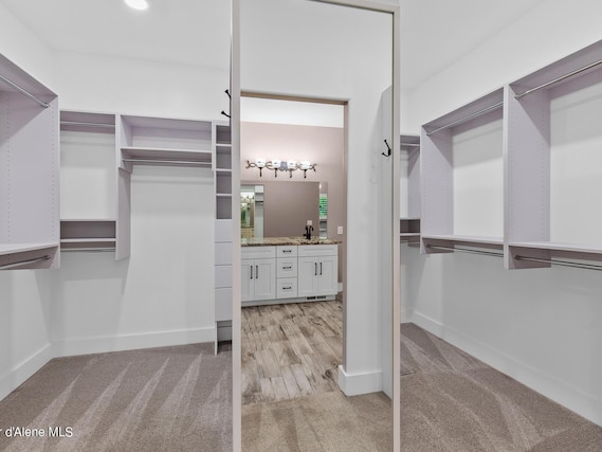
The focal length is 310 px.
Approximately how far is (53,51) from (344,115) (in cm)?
273

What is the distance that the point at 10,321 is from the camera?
218cm

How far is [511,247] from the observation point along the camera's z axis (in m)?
1.91

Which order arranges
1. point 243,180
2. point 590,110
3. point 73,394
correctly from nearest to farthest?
1. point 243,180
2. point 590,110
3. point 73,394

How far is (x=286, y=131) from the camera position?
1.68 m

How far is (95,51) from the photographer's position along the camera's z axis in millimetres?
2728

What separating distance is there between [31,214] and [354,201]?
2079 millimetres

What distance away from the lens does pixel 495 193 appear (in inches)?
85.5

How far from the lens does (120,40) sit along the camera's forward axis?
8.46 feet

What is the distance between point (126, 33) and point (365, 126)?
2.17 meters

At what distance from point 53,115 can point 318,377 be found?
233 cm

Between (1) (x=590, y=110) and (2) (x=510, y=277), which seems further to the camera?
(2) (x=510, y=277)

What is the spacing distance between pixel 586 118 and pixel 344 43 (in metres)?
1.47

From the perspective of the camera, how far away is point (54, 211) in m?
2.08

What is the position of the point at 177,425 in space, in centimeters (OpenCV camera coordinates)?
(-72, 117, 184)

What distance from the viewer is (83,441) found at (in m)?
1.70

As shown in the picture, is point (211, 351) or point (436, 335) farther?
point (211, 351)

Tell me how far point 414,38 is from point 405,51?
0.39ft

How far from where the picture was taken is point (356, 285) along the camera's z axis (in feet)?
5.99

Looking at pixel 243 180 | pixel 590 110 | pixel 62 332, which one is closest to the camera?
pixel 243 180

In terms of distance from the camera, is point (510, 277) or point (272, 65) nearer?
point (272, 65)

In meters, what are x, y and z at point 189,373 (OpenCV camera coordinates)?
(-0.87, 1.15, 2.45)

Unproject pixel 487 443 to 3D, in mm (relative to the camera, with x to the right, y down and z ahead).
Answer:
(984, 1145, 1638)
